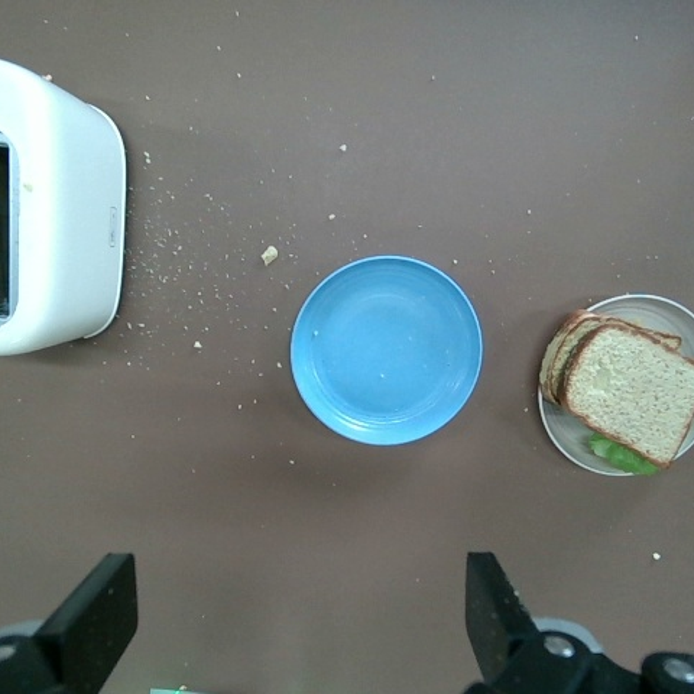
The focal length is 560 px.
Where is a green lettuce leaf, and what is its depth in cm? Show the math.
Pixel: (602, 447)
Opposite edges: (589, 441), (652, 473)
Size in the image = sqrt((652 - 589)**2 + (473 - 441)**2) = 71 px
True size ~ 6.9 cm
Distance from the camera = focal length * true size / size in the image = 560 * 6.9 / 71 = 54.4 cm
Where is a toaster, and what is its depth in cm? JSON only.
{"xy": [2, 169], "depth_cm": 42.1}
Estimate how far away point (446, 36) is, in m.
0.550
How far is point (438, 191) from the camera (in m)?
0.575
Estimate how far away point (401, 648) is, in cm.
66.2
